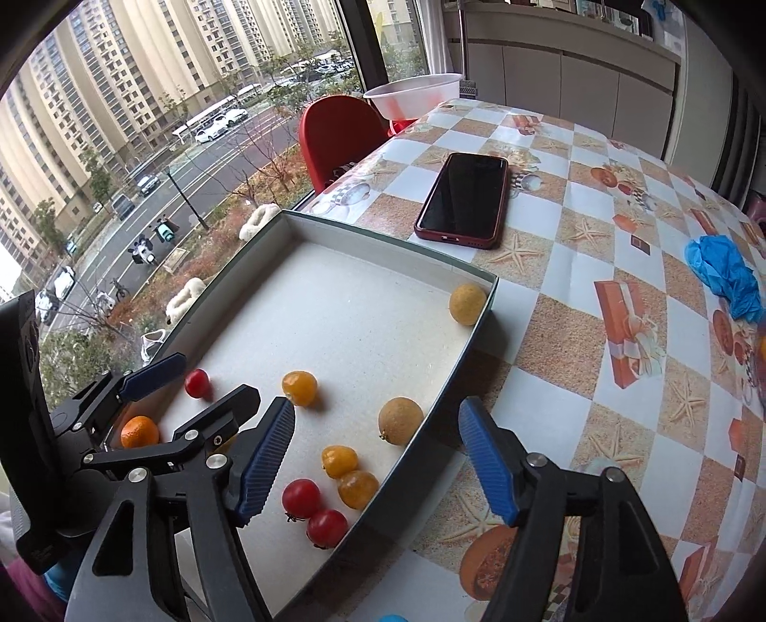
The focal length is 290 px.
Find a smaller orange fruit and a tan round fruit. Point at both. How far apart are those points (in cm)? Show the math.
Smaller orange fruit: at (139, 433), depth ≈ 17.1 cm
Tan round fruit: at (400, 417), depth ≈ 15.2 cm
Gap across the image ≈ 21.0 cm
Depth gap = 17.1 - 15.2 = 1.9 cm
Distance = sqrt(gap across the image^2 + depth gap^2) = sqrt(21.0^2 + 1.9^2) = 21.1 cm
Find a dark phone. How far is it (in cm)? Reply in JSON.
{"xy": [464, 208], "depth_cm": 25.5}
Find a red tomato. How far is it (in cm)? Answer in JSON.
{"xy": [328, 526], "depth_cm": 13.1}
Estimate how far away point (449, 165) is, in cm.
29.9
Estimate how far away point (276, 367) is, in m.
0.210
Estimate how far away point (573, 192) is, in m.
0.254
